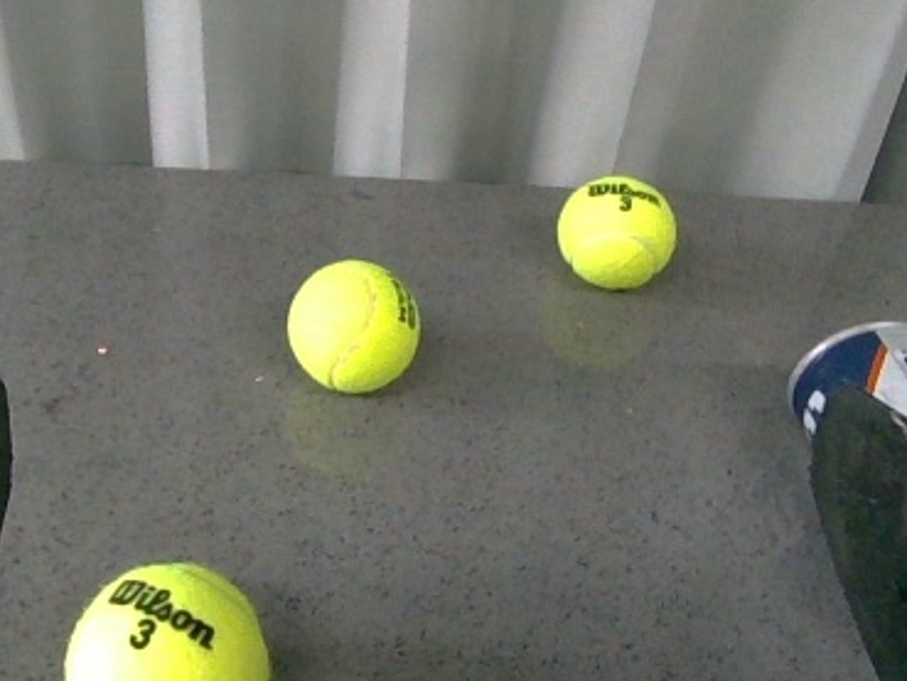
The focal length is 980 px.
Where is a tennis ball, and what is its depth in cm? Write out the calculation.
Location: (163, 662)
Endpoints: (65, 672), (269, 672)
Size in pixels = 269 − 65 = 204 px
True size ≈ 6.7 cm
Depth = focal length × true size / size in pixels = 980 × 6.7 / 204 = 32.2 cm
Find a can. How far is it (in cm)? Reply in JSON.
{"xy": [891, 360], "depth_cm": 43.7}
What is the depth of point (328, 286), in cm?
48.8
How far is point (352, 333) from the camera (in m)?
0.475
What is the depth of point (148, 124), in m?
0.714
